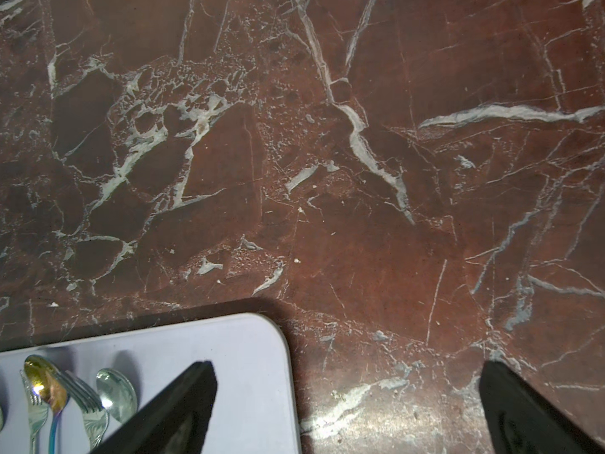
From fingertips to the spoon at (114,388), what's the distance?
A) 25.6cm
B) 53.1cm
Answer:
A
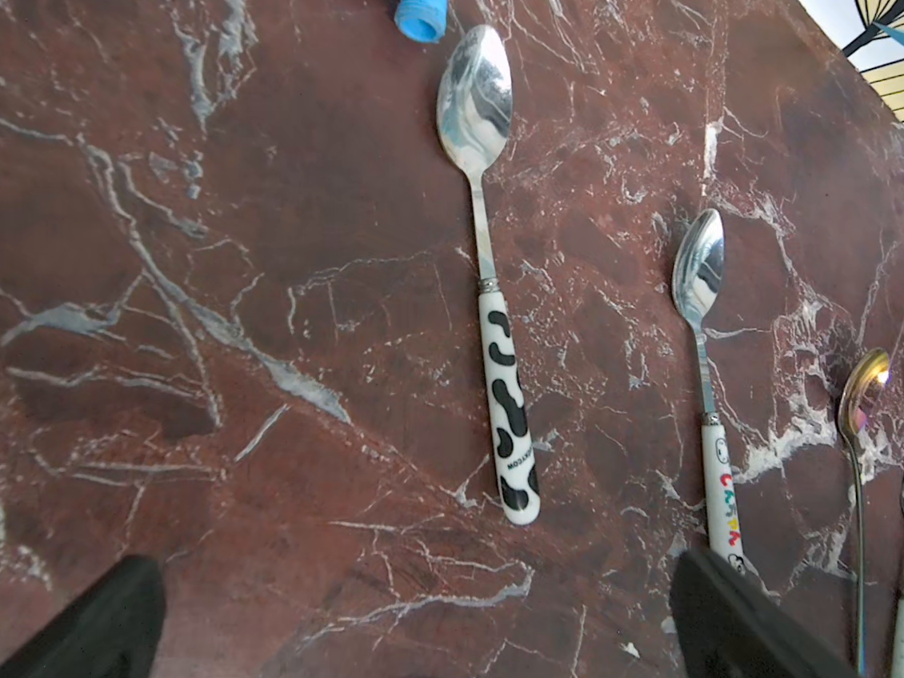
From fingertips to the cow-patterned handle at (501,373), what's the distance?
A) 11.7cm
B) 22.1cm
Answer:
A
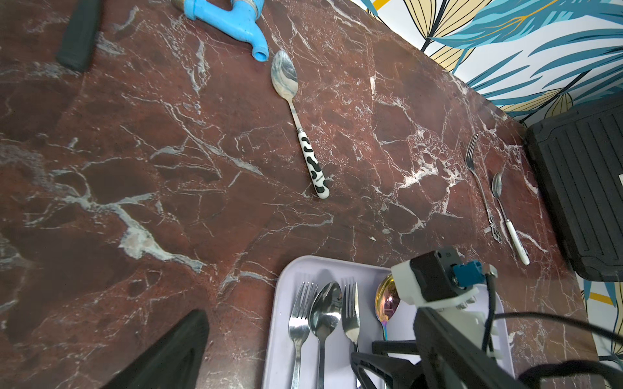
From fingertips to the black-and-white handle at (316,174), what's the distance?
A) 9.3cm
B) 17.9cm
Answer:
B
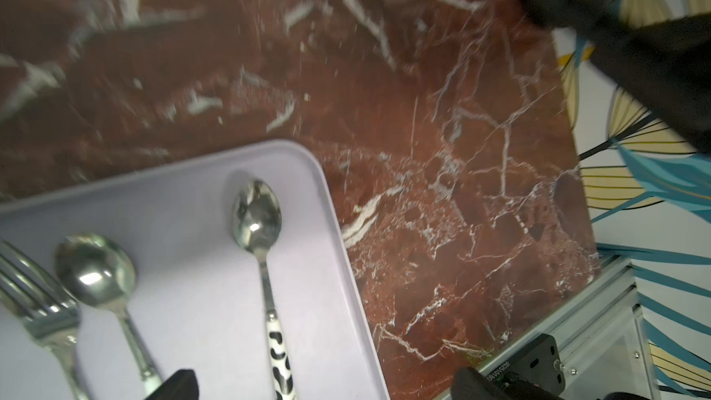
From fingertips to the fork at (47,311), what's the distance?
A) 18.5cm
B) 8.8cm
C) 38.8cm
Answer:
A
